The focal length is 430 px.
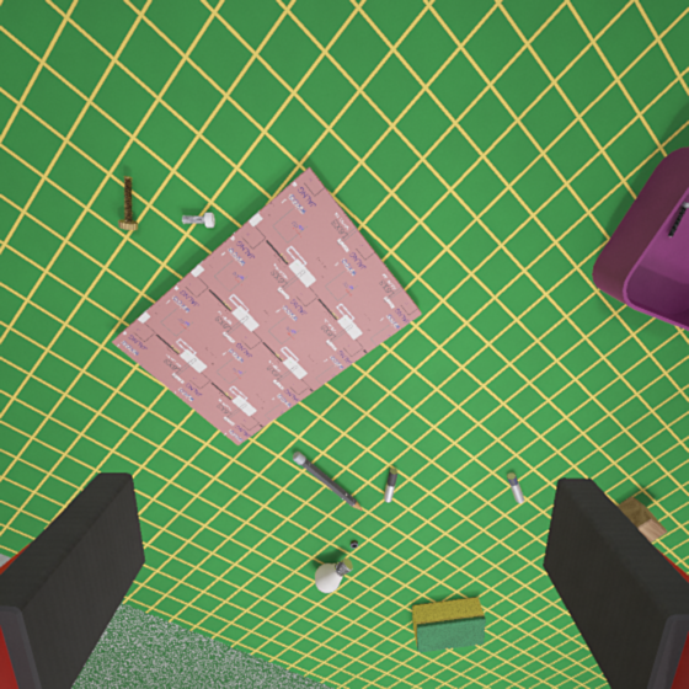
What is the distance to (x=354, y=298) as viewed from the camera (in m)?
0.389

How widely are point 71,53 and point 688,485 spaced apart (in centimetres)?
78.1

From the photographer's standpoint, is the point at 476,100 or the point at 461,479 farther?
the point at 461,479

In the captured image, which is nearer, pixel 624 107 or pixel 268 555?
pixel 624 107

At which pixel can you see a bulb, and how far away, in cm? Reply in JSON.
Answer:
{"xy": [331, 575], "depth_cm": 54.6}

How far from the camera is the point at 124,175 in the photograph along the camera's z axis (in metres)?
0.342

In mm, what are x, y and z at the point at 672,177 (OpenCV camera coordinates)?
(265, -135, 347)

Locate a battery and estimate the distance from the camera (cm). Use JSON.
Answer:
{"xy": [390, 485], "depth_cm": 50.1}

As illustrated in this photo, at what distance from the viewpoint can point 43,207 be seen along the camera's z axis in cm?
34.9

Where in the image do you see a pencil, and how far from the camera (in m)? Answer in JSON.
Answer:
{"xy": [325, 480], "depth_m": 0.491}

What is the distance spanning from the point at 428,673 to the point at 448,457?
47.0cm

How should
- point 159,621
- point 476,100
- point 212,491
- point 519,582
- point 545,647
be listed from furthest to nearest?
point 159,621
point 545,647
point 519,582
point 212,491
point 476,100

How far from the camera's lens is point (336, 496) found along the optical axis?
517 mm

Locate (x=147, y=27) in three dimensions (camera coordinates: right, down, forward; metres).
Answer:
(-0.138, -0.221, 0.300)

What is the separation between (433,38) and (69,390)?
0.447m

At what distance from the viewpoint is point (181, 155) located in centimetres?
33.8

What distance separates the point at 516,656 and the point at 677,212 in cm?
71.3

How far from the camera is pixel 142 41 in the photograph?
0.303 m

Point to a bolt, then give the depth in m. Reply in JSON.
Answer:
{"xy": [204, 219], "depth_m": 0.350}

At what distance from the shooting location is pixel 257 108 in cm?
32.7

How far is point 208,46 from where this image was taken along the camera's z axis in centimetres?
30.7

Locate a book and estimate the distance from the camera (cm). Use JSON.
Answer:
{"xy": [271, 313], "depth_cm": 39.0}
